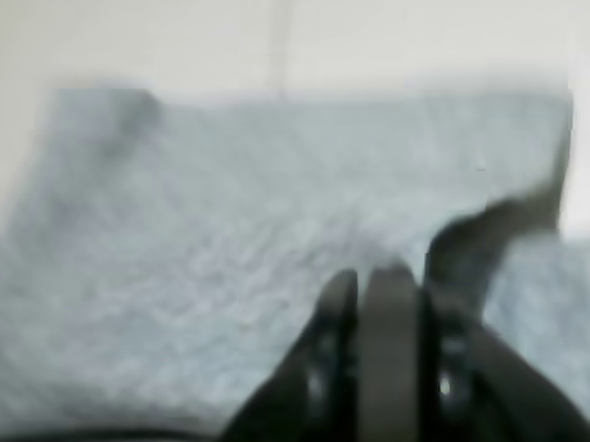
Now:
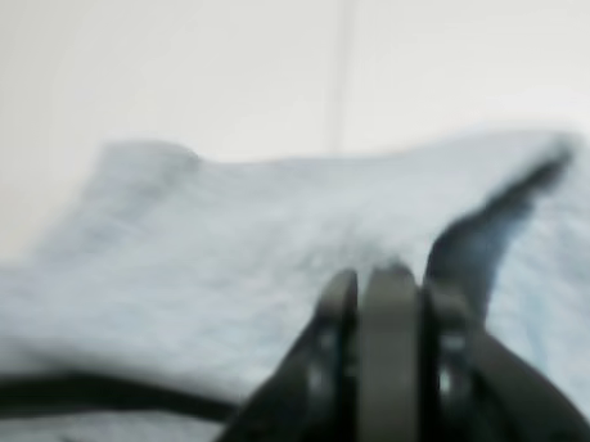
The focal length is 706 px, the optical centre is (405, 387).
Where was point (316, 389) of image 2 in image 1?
on the gripper
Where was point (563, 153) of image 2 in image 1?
hidden
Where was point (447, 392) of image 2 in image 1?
on the gripper
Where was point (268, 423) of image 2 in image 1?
on the gripper
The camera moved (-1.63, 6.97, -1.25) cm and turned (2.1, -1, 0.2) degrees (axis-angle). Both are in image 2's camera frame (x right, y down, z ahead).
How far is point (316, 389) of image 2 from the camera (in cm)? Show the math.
In image 1: it moves with the camera, so can't triangulate
Depth ≈ 9.0 cm
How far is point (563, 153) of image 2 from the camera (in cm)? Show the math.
In image 1: hidden, so can't triangulate
Depth ≈ 19.0 cm
